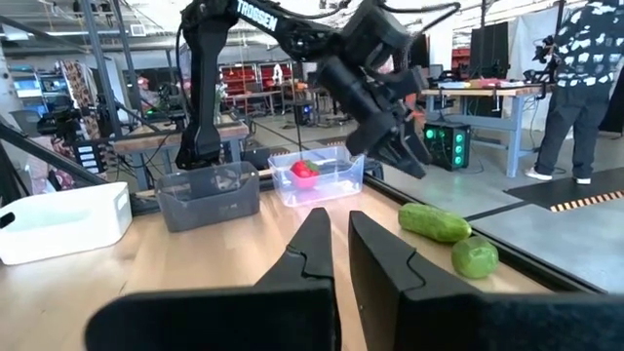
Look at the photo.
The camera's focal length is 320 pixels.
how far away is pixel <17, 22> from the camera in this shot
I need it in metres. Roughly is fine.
3.83 metres

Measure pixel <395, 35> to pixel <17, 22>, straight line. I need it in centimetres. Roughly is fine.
529 centimetres

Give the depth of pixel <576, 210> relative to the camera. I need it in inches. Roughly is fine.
98 inches

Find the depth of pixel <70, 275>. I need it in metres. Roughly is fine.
0.47 metres

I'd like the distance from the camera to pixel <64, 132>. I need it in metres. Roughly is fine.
2.01 metres

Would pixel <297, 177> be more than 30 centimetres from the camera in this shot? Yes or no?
yes

